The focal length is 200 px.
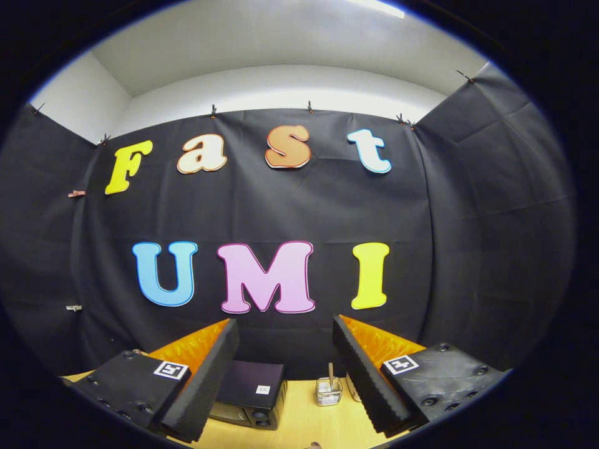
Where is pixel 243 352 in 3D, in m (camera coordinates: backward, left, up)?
(-0.636, 0.220, -0.604)

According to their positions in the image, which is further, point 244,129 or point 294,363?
point 244,129

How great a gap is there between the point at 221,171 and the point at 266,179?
20.4 centimetres

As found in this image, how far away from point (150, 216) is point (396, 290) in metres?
1.141

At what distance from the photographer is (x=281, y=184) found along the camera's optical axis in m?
0.802

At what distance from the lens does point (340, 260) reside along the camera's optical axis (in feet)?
2.468

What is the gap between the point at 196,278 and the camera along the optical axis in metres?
0.687

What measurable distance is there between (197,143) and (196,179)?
23.4cm

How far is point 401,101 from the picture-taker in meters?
1.136

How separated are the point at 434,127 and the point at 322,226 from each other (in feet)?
3.436

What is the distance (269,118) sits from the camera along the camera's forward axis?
869 mm

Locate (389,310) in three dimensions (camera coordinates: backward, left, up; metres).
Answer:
(-0.728, -0.396, -0.419)

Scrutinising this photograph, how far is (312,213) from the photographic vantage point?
0.783 metres

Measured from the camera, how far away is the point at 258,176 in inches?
31.29

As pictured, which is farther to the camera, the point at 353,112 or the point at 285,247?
the point at 353,112

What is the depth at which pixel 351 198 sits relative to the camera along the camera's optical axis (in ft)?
2.668

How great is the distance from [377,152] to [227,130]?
752 mm

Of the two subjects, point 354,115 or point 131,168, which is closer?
point 131,168

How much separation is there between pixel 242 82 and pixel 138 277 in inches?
58.77

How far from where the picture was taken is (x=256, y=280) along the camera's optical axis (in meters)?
0.705

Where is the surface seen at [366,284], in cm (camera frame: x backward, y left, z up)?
(-74.0, -27.2, -27.3)
